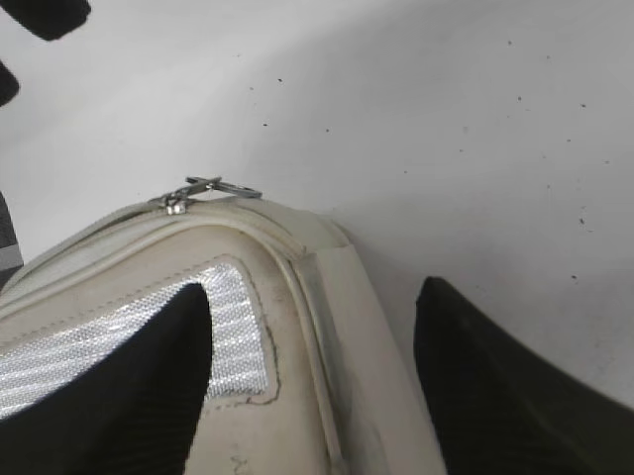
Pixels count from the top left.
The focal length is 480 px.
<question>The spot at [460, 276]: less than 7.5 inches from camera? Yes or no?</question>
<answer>No</answer>
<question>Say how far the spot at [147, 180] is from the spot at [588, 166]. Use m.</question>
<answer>0.251 meters</answer>
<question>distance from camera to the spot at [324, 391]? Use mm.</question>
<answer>141 millimeters</answer>
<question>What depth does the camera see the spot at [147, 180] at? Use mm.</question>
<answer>309 millimeters</answer>
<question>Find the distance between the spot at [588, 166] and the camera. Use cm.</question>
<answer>24.4 centimeters</answer>
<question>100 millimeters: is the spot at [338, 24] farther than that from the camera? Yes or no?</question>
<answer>Yes</answer>
